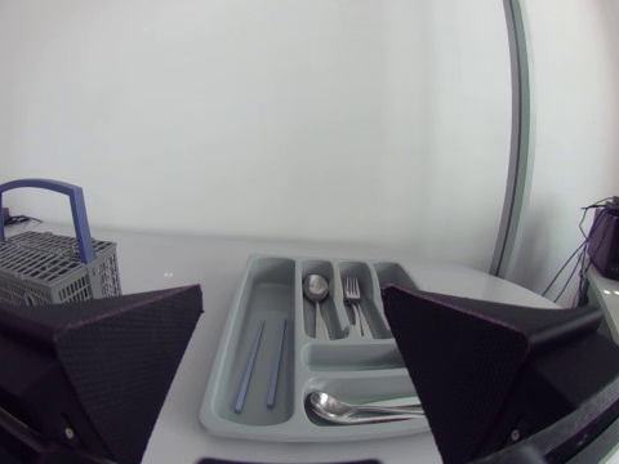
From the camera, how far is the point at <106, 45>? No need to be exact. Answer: 613 mm
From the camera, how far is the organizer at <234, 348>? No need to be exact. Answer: 321 mm
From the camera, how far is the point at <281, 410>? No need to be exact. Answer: 256 mm
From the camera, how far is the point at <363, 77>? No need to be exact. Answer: 712 mm
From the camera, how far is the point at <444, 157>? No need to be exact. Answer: 788 mm
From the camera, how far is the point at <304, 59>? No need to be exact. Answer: 689 mm
